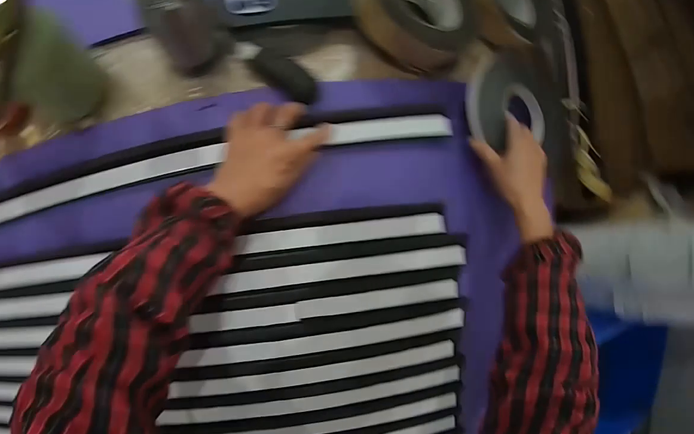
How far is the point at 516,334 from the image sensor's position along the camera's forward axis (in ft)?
1.050

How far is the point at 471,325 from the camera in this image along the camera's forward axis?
45.1 centimetres

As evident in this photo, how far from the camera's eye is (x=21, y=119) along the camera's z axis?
32.2 centimetres

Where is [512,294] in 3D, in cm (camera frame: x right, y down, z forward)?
(17.1, 7.1, 34.2)

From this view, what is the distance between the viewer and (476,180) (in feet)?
1.467

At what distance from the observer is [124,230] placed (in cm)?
34.9

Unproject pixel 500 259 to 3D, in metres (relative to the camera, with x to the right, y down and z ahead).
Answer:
(0.205, 0.048, 0.457)

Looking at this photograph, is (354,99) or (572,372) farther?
(354,99)

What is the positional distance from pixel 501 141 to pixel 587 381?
10.94 inches

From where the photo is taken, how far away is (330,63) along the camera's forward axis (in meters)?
0.409

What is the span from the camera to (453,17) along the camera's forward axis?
0.386 metres

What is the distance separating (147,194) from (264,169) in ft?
0.459

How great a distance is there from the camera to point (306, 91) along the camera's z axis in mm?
394

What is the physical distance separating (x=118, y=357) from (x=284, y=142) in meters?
0.244

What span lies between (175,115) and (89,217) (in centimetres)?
15.2

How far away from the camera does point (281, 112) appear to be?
35.9 centimetres

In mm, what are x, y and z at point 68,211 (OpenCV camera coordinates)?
(-306, -16, 326)

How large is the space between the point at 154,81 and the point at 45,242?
0.230 meters

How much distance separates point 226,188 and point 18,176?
0.876 feet
